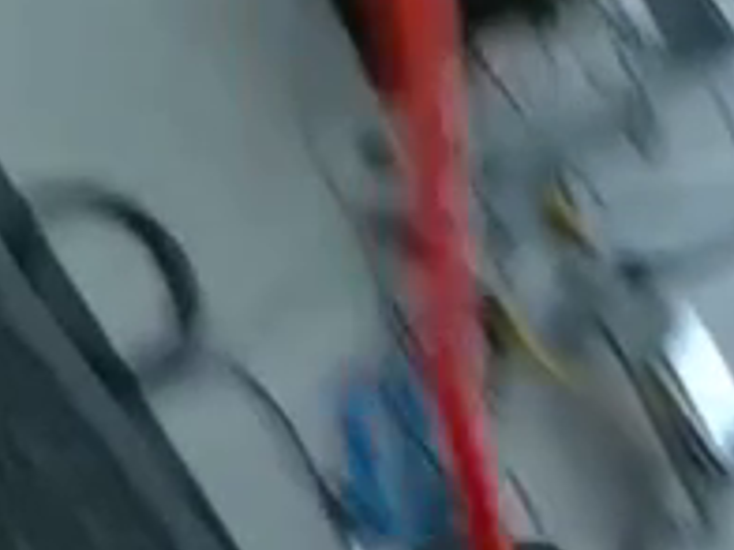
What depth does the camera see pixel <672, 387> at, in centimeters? 249.6cm
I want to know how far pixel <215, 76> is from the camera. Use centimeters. 193.3cm
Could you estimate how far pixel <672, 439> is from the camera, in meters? 2.522m
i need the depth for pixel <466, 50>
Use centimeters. 231.3cm
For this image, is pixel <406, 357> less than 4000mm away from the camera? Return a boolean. true
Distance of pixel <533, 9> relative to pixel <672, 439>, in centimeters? 94.6cm
